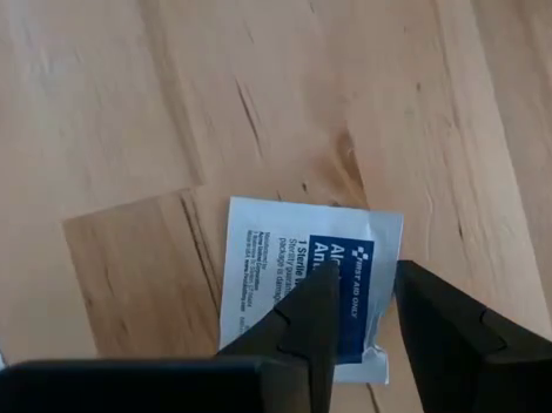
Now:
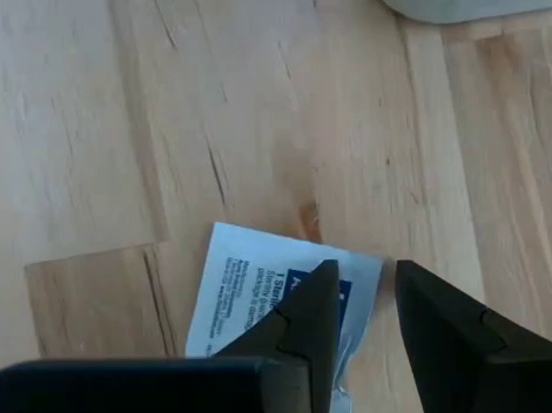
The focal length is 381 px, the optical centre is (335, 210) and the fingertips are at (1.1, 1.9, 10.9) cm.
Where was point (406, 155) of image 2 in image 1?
[436, 79]
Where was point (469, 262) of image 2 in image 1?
[506, 179]
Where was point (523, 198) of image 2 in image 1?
out of view
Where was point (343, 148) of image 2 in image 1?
[373, 78]
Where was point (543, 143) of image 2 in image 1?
out of view
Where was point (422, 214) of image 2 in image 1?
[456, 135]
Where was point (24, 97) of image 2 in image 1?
[46, 51]
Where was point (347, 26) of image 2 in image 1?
out of view
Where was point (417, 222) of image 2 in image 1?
[451, 144]
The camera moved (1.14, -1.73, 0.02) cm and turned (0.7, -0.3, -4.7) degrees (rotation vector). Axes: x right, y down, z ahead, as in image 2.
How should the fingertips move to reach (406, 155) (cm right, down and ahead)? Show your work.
In image 1: (436, 79)
Lens distortion: small
Without the rotation = (436, 79) rotated by (-0.7, 0.3, 4.7) degrees = (448, 93)
Parallax in y = 93 − 155 = -62 px
Pixels from centre = 93 − 210 = -117 px
Depth = (focal length × move down − pixels from centre × move ahead) ÷ parallax = (381 × (-1.73) − (-117) × 0.02) ÷ (-62) = (-659.13 − (-2.34)) ÷ (-62) = -656.79 ÷ (-62) = 10.6 cm
Right of the camera = (x − centre x) × depth ÷ focal length = (406 − 335) × 10.6 ÷ 381 = 2.0 cm
Down from the camera = (y − centre y) × depth ÷ focal length = (155 − 210) × 10.6 ÷ 381 = -1.5 cm
From the fingertips = (right, down, depth) − fingertips = (2.0, -1.5, 10.6) − (1.1, 1.9, 10.9) = (0.9, -3.4, -0.3) cm
Between the fingers? no
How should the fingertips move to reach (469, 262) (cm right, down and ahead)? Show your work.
In image 1: (506, 179)
Lens distortion: small
Without the rotation = (506, 179) rotated by (-0.7, 0.3, 4.7) degrees = (510, 198)
Parallax in y = 198 − 262 = -64 px
Pixels from centre = 198 − 210 = -12 px
Depth = (focal length × move down − pixels from centre × move ahead) ÷ parallax = (381 × (-1.73) − (-12) × 0.02) ÷ (-64) = (-659.13 − (-0.24)) ÷ (-64) = -658.89 ÷ (-64) = 10.3 cm
Right of the camera = (x − centre x) × depth ÷ focal length = (469 − 335) × 10.3 ÷ 381 = 3.6 cm
Down from the camera = (y − centre y) × depth ÷ focal length = (262 − 210) × 10.3 ÷ 381 = 1.4 cm
From the fingertips = (right, down, depth) − fingertips = (3.6, 1.4, 10.3) − (1.1, 1.9, 10.9) = (2.5, -0.5, -0.6) cm
Between the fingers? maybe
